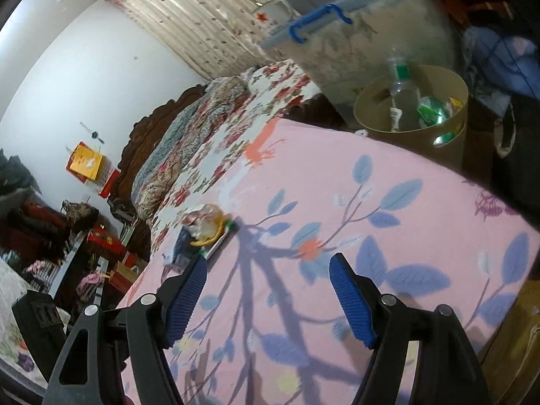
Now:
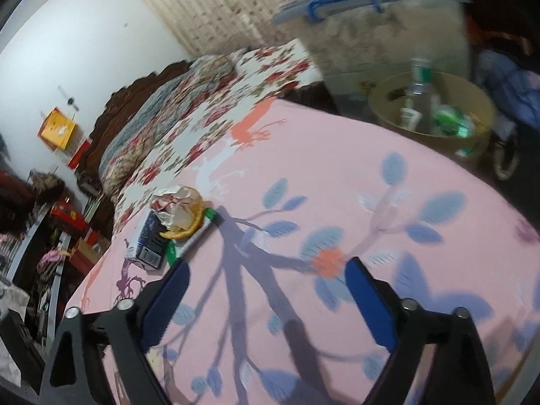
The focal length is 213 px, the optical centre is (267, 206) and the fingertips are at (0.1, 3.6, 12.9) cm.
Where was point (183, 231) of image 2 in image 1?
[209, 239]
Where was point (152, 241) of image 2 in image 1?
[185, 249]
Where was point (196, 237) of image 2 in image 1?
[219, 242]
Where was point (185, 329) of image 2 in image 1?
[211, 313]
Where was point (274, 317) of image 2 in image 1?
[271, 294]
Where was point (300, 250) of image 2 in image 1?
[291, 242]
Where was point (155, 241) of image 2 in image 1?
[188, 250]
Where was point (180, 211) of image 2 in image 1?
[205, 223]
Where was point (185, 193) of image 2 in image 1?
[208, 209]
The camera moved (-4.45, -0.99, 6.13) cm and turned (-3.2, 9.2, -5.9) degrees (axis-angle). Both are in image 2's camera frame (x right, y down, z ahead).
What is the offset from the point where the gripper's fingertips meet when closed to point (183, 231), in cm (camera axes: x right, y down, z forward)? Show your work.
Same point in image 1: (209, 239)
Lens distortion: too large to triangulate
Estimated depth: about 27.2 cm
Right of the camera: about -11.3 cm
Down from the camera: about 3.3 cm
Offset = (right, down, depth) - fingertips = (-11.3, 3.3, 27.2) - (0.1, 3.6, 12.9) = (-11.4, -0.3, 14.3) cm
If I closed now, would that point be between the fingertips? no
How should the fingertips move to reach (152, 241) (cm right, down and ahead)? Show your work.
Same point in image 1: (185, 249)
Lens distortion: too large to triangulate
Estimated depth: about 27.4 cm
Right of the camera: about -16.6 cm
Down from the camera: about 5.1 cm
Offset = (right, down, depth) - fingertips = (-16.6, 5.1, 27.4) - (0.1, 3.6, 12.9) = (-16.7, 1.5, 14.5) cm
If I closed now, would that point be between the fingertips? no
